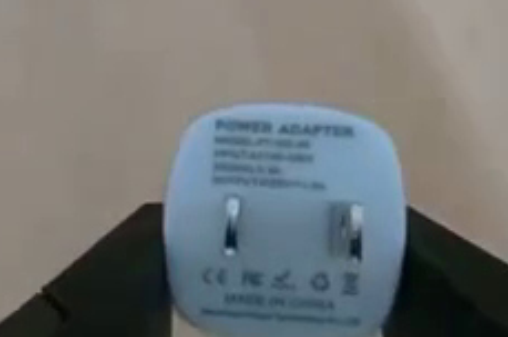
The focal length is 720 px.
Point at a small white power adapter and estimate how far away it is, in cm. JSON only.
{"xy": [289, 222], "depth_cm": 8.7}
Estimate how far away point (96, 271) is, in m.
0.080
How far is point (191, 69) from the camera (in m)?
0.220
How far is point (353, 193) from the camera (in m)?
0.087
